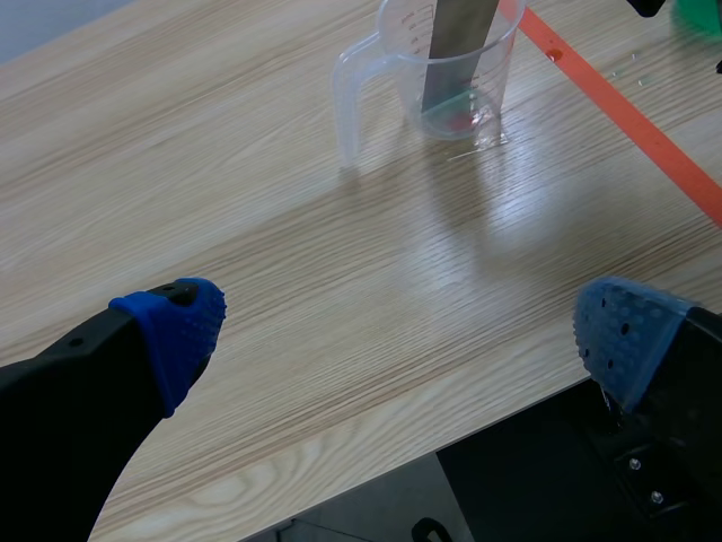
Prompt: I want to know how far the spot at (91, 212) is from the camera. Use millimeters.
Response: ~383 mm

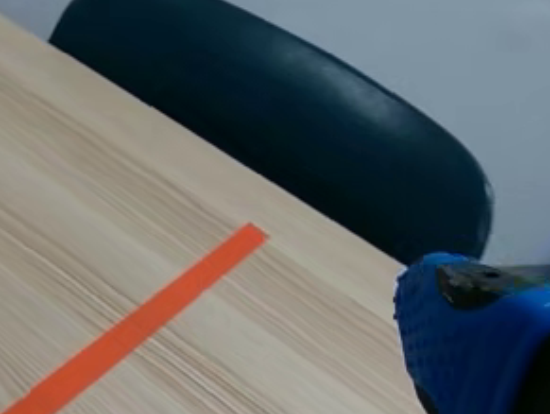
Prompt: I want to know how far the spot at (326, 38) is from the camera. Use millimeters.
Response: ~1167 mm

